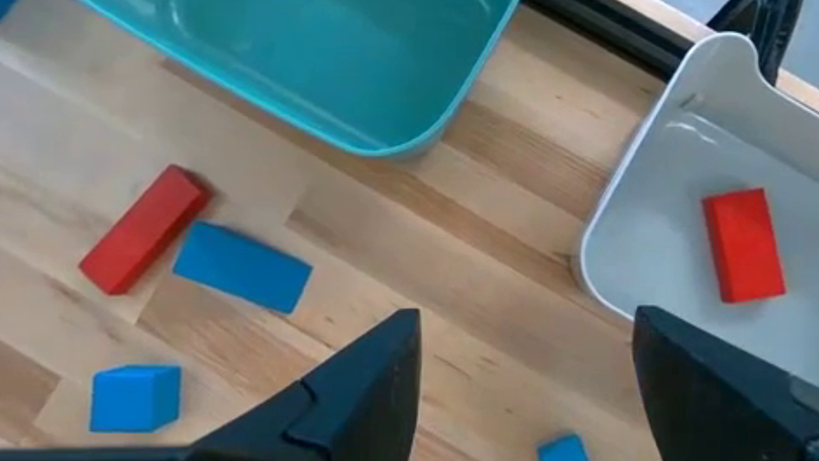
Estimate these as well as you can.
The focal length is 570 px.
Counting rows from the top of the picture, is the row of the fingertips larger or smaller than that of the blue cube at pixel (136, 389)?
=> smaller
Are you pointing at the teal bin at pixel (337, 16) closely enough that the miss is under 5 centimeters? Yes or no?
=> no
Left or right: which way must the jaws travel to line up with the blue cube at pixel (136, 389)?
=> left
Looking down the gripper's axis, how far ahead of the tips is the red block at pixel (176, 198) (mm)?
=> ~198 millimeters
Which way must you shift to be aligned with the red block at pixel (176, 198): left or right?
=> left
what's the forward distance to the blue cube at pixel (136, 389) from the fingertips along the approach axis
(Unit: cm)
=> ~14.4 centimeters
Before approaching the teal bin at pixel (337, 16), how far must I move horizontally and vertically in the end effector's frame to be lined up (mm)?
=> left 95 millimeters; up 61 millimeters
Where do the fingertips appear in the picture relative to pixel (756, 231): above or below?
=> below
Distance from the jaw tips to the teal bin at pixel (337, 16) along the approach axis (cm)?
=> ~26.1 centimeters
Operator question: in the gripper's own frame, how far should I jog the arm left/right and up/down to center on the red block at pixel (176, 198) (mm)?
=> left 177 millimeters; down 33 millimeters
